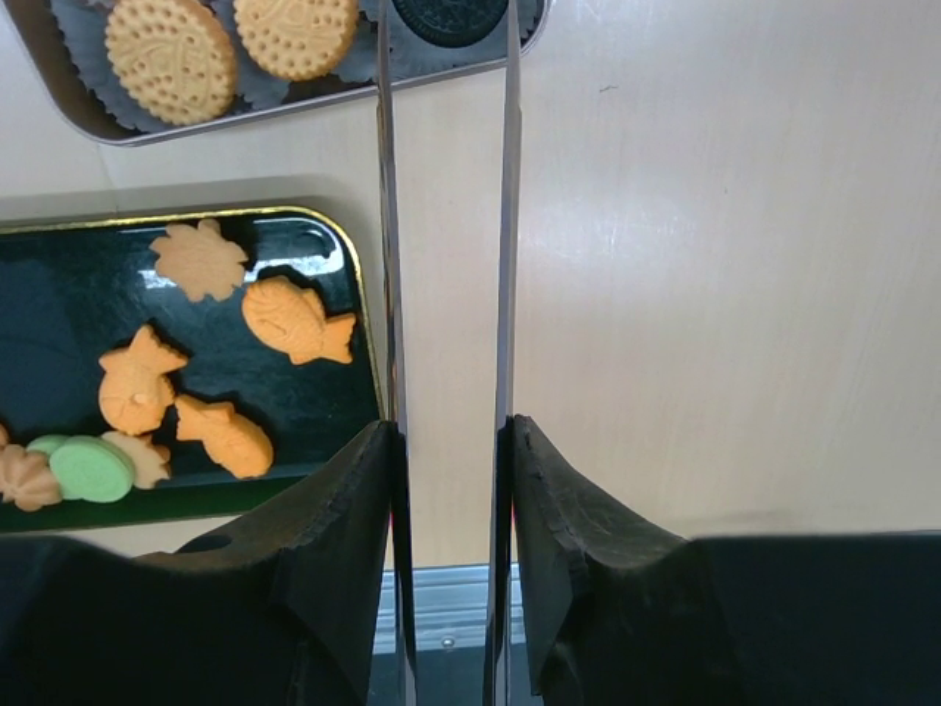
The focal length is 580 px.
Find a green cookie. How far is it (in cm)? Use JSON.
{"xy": [93, 471], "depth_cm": 32.2}
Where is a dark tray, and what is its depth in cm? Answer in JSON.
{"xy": [80, 283], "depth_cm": 28.9}
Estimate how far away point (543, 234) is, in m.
0.302
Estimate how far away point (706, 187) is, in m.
0.296
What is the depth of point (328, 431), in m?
0.347
